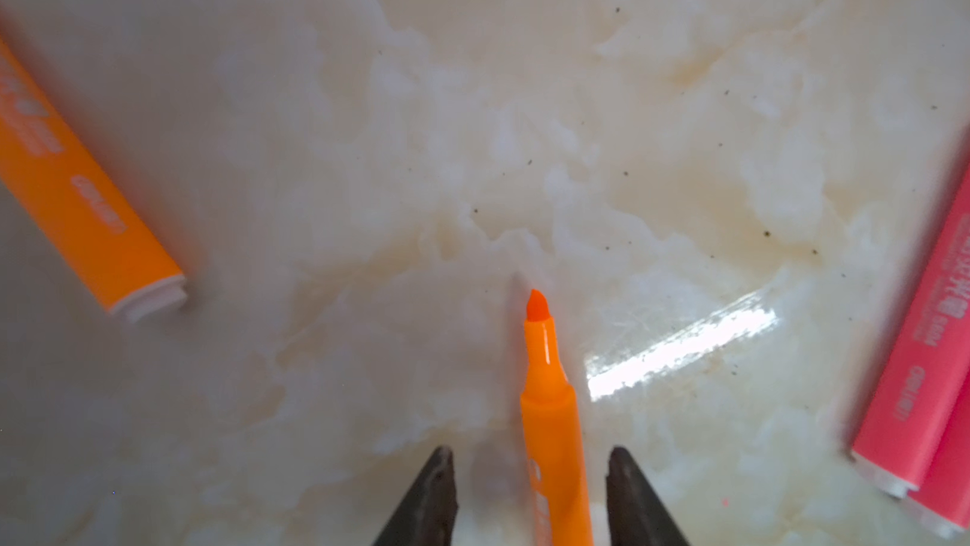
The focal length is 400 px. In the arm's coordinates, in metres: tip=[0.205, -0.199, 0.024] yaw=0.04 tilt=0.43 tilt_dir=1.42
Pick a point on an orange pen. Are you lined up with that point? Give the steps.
Orange pen: at (553, 442)
Where the gripper would land: (520, 446)
Gap right in the image ≈ 0.008 m
Gap up in the image ≈ 0.002 m
Image right, in the arm's axes = (cos(yaw), sin(yaw)) = (cos(0.04), sin(0.04)) = (0.999, 0.040)
Image up, in the arm's axes = (-sin(yaw), cos(yaw)) = (-0.040, 0.999)
Move = gap right × image right + gap up × image up = 0.008 × (0.999, 0.040) + 0.002 × (-0.040, 0.999) = (0.008, 0.002) m
Goal = tip + move = (0.205, -0.199) + (0.008, 0.002) = (0.213, -0.197) m
Length of the move = √(0.008² + 0.002²) = 0.008 m
Lined up (within 0.02 m)? 0.008 < 0.02, so yes
